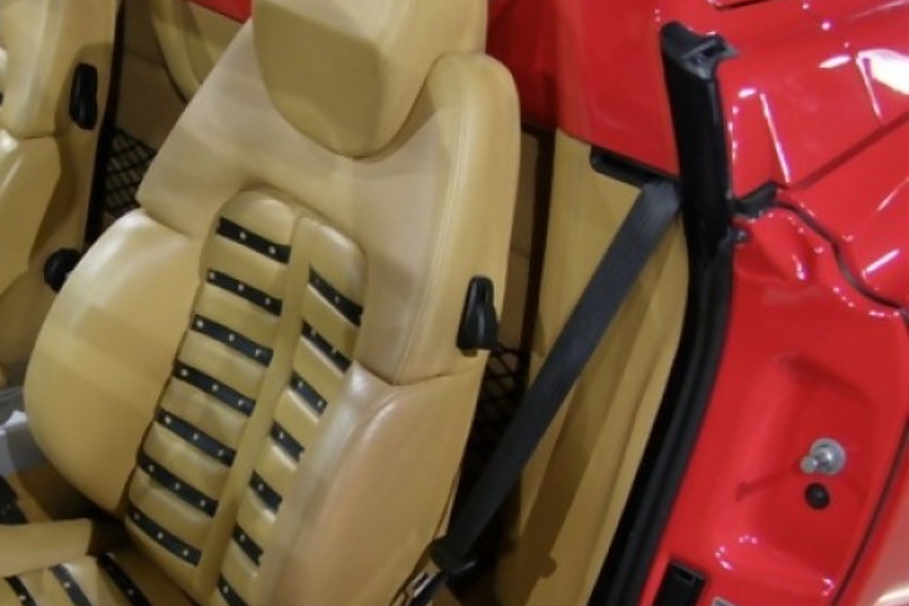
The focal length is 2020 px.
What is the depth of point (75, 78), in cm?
216.2
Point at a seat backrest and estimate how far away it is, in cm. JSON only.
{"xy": [303, 297], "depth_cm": 169.5}
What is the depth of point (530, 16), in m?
1.637
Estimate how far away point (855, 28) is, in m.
1.552
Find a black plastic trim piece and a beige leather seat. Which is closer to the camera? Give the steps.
Black plastic trim piece: pixel (700, 131), depth ≈ 148.3 cm
Beige leather seat: pixel (193, 450), depth ≈ 179.9 cm
Comparison: 148.3 < 179.9
Closer: black plastic trim piece
